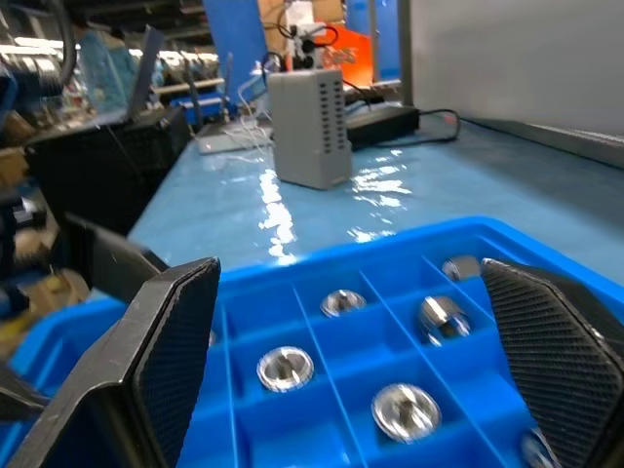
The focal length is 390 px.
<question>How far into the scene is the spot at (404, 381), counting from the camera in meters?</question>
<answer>0.215</answer>
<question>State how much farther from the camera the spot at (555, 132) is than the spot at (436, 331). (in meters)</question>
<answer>0.389</answer>
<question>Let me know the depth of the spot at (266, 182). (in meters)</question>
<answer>0.660</answer>
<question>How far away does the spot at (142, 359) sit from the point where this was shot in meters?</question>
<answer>0.061</answer>
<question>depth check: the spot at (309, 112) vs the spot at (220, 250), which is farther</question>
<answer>spot at (309, 112)</answer>
